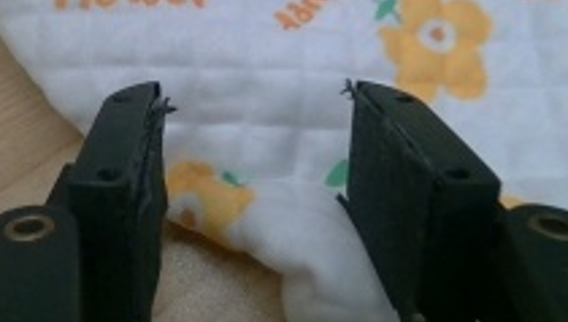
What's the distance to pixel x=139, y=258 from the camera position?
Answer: Around 7.5 centimetres.
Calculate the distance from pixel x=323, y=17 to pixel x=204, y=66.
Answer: Around 3.0 centimetres.
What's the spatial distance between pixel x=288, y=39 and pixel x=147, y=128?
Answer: Around 4.7 centimetres.
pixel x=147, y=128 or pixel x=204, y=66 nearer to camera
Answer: Pixel x=147, y=128.
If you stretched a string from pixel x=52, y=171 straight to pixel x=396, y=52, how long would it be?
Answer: Around 7.7 centimetres.
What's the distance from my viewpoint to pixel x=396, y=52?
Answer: Around 12.7 centimetres.
